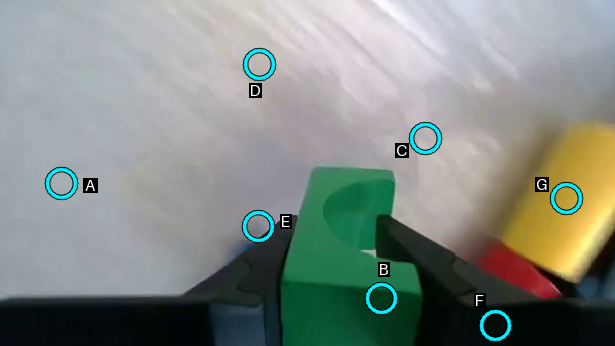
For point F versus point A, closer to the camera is point F.
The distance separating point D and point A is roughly eleven centimetres.
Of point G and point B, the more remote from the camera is point G.
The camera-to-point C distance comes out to fifteen centimetres.
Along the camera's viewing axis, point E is sixteen centimetres out.
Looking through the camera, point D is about fourteen centimetres away.
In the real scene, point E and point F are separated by twelve centimetres, point to point.
